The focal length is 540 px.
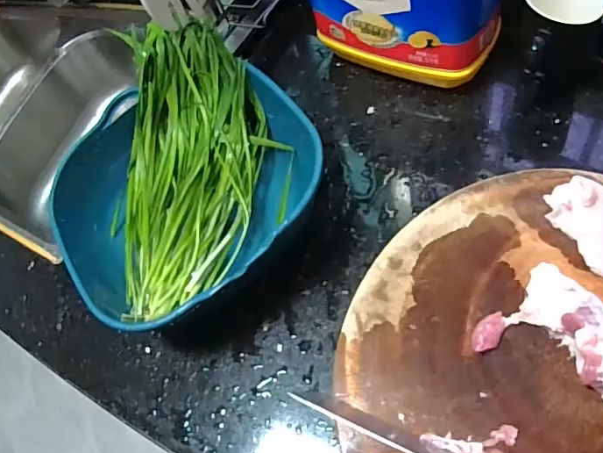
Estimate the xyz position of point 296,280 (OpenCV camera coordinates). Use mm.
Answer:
(-5, 51, 507)

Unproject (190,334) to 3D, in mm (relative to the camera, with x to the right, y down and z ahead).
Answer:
(-108, 101, 507)

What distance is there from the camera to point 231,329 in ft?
1.63

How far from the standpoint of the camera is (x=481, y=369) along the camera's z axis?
38.8 cm

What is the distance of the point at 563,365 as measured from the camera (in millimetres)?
375

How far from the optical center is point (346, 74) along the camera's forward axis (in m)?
0.60

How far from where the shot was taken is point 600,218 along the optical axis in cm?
41.1

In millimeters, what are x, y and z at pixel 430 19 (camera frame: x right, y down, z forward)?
(113, -196, 471)

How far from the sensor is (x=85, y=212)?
0.53 metres

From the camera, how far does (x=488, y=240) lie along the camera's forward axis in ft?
1.43

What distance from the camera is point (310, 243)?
20.50 inches

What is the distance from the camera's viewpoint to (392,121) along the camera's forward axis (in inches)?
22.04
